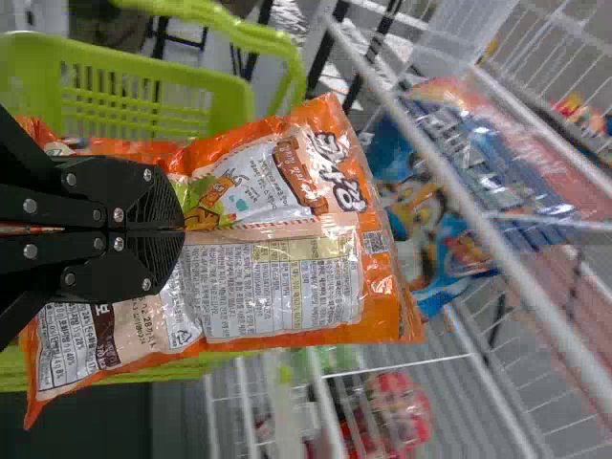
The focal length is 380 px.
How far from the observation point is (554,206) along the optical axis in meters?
0.40

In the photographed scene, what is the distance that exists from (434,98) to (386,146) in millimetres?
86

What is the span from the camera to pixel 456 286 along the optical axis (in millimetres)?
441

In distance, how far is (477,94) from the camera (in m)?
0.51

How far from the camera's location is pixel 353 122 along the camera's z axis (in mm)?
2426

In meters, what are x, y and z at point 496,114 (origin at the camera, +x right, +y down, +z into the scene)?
(0.239, -0.145, 0.480)

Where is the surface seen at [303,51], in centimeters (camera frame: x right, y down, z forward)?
(-0.9, -23.0, 48.9)

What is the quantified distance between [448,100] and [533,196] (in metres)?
0.17

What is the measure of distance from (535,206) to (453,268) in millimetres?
108

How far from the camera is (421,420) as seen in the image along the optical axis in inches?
19.83

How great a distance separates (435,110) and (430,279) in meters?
0.22

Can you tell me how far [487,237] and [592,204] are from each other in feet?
0.81

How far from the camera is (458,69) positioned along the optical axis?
58.0 centimetres

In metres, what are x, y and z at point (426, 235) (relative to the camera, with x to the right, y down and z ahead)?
(0.139, 0.010, 0.451)

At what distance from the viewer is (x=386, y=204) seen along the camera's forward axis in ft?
1.63

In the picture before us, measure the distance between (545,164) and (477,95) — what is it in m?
0.14

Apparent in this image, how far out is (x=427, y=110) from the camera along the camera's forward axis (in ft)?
1.59

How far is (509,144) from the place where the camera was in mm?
445
